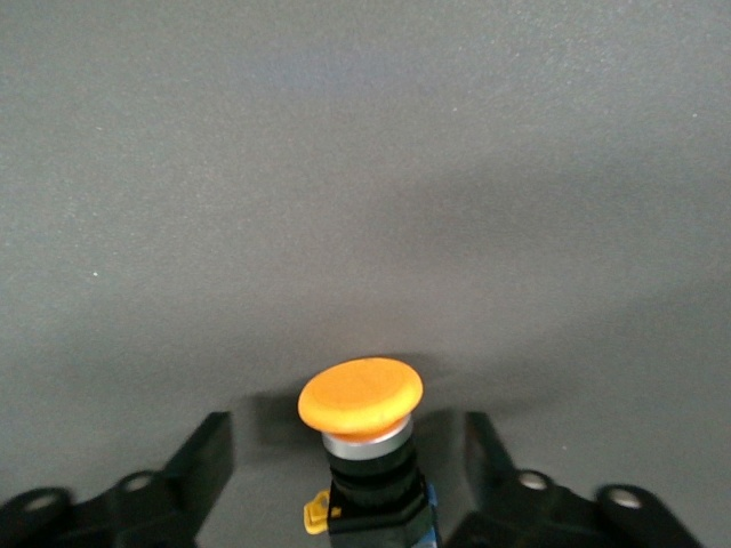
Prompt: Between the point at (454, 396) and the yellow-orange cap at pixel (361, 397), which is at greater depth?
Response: The point at (454, 396) lies farther out.

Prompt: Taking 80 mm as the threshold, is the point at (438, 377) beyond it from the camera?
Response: yes

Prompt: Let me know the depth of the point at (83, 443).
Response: I'd estimate 162 mm.

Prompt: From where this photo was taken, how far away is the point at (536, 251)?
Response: Roughly 150 mm from the viewpoint.

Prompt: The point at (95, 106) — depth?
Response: The camera is 140 mm from the point at (95, 106).

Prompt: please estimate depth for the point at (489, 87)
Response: 140 mm from the camera.

